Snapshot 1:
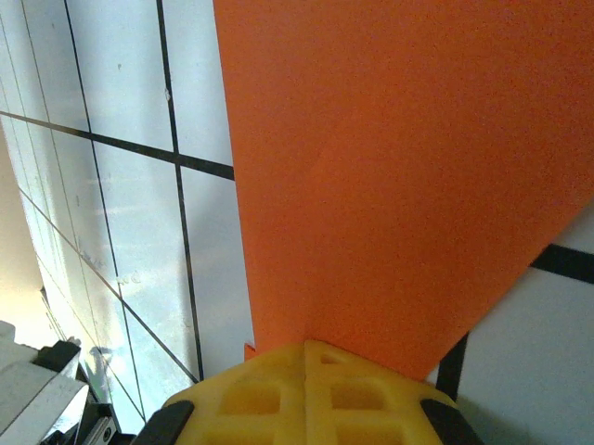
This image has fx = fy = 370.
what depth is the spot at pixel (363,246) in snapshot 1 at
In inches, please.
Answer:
Approximately 3 inches
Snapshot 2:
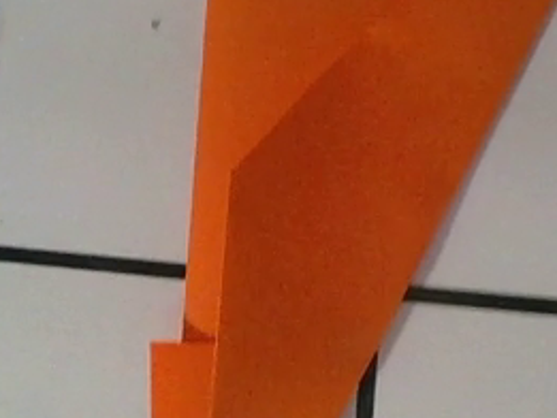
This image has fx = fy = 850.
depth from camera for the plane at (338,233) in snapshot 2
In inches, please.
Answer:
Approximately 7 inches
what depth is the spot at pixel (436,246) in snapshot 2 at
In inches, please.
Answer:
Approximately 7 inches
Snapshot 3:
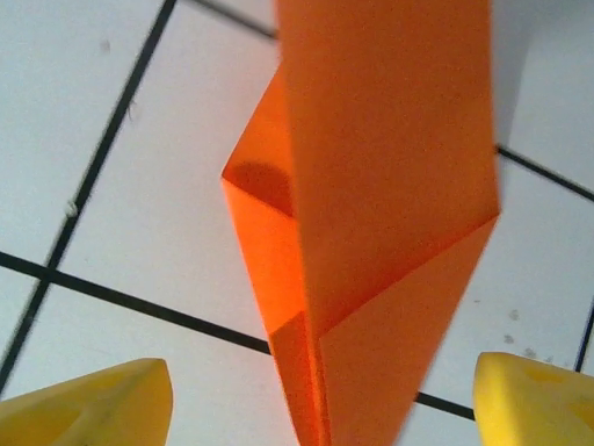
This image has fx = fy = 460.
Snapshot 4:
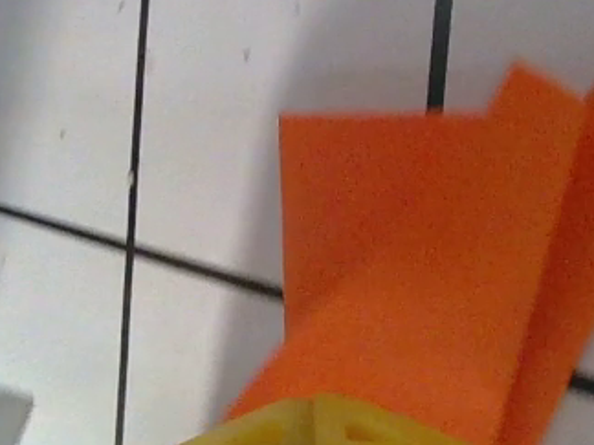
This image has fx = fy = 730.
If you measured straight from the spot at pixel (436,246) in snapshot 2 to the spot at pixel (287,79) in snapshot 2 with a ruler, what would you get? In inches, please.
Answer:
Approximately 2 inches
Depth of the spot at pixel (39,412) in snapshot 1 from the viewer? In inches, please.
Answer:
Approximately 4 inches
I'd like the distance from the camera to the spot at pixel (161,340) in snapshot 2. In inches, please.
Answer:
Approximately 8 inches
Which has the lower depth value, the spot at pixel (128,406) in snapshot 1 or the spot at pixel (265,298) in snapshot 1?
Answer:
The spot at pixel (265,298) in snapshot 1
